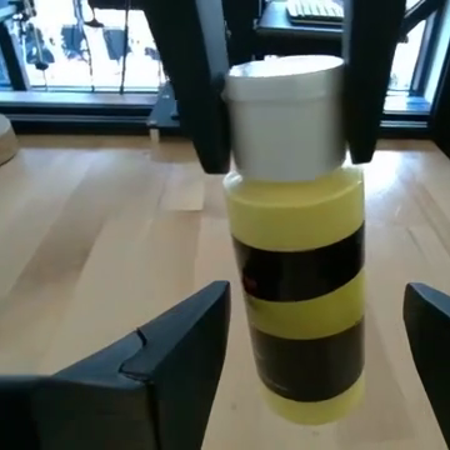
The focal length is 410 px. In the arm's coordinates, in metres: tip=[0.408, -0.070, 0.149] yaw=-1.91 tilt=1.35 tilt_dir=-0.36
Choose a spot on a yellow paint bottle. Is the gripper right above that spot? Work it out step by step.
Yellow paint bottle: pixel (293, 186)
Spot straight below the gripper: (316, 299)
Offset right in the picture ≈ -0.009 m
Offset up in the picture ≈ -0.010 m (measured in the arm's xy plane; from this camera angle, the point appears above the landing spot)
Picture right, in the arm's axes = (cos(yaw), sin(yaw)) = (cos(-1.91), sin(-1.91)) = (-0.333, -0.943)
Picture up, in the arm's axes = (-sin(yaw), cos(yaw)) = (0.943, -0.333)
Move = offset right × picture right + offset up × picture up = -0.009 × (-0.333, -0.943) + (-0.010) × (0.943, -0.333) = (-0.006, 0.012) m
New position = tip + move = (0.408, -0.070) + (-0.006, 0.012) = (0.402, -0.058) m
Distance to move = √((-0.006)² + 0.012²) = 0.013 m
Lined up (within 0.02 m)? 0.013 < 0.02, so yes
